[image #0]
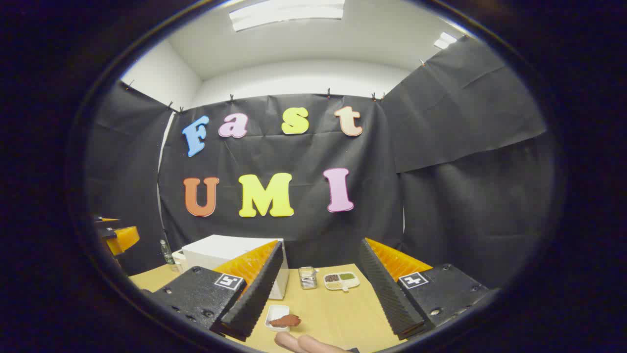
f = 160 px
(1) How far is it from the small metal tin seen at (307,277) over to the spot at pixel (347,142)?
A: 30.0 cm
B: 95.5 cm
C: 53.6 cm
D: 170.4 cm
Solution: B
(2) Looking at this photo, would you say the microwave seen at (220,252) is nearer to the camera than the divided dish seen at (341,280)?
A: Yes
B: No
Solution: A
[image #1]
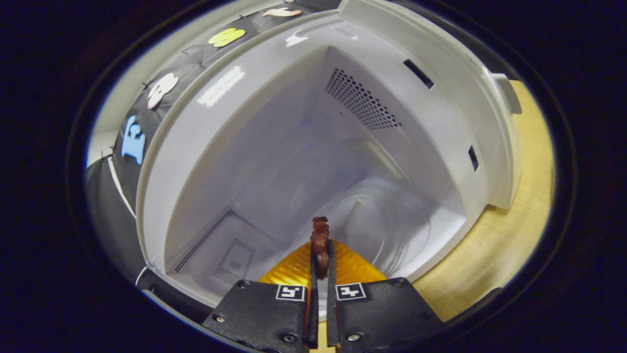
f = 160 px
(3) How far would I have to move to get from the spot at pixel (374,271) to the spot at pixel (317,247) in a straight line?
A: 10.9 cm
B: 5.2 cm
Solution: B
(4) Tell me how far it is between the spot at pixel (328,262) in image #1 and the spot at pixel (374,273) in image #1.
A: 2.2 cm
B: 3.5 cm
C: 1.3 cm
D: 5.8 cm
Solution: B
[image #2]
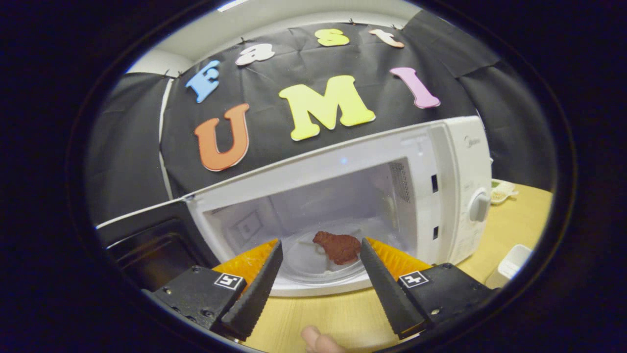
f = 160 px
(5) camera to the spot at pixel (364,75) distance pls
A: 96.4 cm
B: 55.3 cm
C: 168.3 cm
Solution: B
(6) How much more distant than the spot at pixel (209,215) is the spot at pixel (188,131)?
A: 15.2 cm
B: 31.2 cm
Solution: B
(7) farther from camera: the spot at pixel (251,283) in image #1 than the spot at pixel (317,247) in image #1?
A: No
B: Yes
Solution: A
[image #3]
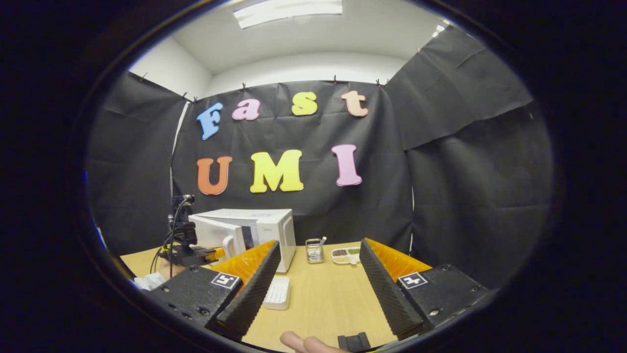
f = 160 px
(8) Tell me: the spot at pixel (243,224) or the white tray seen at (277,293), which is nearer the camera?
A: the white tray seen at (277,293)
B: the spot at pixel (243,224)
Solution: A
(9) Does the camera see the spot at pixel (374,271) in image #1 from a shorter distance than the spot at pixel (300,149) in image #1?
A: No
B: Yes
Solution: B
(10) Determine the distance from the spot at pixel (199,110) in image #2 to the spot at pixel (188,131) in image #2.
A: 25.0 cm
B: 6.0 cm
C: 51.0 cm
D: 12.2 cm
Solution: D
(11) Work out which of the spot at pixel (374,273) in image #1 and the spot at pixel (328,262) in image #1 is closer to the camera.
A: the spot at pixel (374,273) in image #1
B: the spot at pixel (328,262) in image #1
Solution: A
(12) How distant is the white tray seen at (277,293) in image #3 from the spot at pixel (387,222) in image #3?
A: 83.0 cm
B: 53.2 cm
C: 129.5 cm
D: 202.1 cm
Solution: A
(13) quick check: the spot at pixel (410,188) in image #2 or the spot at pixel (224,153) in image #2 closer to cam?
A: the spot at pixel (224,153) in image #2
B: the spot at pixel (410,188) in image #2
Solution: B
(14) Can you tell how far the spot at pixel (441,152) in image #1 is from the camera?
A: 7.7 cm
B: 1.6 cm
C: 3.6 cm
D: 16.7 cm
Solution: A
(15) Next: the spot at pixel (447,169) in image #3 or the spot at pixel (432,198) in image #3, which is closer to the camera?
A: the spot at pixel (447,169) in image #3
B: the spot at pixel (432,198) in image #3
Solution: A
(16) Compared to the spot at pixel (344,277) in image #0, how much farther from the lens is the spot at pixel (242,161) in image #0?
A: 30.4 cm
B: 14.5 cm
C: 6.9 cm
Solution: A
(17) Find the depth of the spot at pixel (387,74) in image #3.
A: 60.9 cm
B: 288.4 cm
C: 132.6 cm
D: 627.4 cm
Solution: C
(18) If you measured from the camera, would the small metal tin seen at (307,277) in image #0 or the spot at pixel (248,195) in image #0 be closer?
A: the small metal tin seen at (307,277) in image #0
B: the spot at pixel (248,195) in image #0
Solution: A
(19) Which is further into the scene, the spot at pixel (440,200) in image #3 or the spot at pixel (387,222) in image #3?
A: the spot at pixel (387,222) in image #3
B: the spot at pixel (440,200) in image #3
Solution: A
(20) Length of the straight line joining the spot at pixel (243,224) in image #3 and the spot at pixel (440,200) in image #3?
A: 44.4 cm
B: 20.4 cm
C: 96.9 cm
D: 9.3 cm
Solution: C
